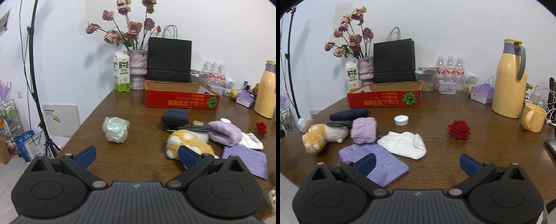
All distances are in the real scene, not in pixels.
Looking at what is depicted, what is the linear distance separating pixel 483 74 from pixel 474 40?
0.238m

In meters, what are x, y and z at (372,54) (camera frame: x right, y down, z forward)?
(-0.312, -0.474, 0.741)

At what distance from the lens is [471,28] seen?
60.2 cm

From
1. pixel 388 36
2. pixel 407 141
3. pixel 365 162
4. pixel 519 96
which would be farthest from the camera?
pixel 388 36

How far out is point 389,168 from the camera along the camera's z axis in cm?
21.7

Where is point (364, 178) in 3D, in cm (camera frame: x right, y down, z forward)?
(-3.2, 3.2, 6.6)

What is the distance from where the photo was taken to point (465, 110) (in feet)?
1.559

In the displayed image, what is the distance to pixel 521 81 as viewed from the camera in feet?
1.103

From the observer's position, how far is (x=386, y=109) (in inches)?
19.46

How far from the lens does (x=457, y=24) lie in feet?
1.991

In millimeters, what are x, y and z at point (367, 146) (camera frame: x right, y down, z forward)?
(-114, 50, 268)

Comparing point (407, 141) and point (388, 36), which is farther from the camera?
point (388, 36)

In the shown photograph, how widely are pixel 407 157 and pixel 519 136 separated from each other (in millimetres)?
329

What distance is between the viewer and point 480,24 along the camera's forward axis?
1.890ft

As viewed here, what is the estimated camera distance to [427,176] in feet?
0.682

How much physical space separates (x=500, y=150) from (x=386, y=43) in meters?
0.763

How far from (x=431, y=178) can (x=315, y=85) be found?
52.78 inches

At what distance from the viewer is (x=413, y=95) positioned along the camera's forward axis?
1.565 ft

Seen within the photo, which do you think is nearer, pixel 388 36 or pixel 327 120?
pixel 327 120

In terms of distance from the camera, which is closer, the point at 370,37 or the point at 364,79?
the point at 370,37

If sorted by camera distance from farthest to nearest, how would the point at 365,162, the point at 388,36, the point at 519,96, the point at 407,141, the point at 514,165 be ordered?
the point at 388,36 > the point at 519,96 > the point at 407,141 > the point at 365,162 > the point at 514,165

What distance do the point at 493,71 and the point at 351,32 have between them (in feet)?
3.508

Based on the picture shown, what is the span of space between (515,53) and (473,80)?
1.272 feet
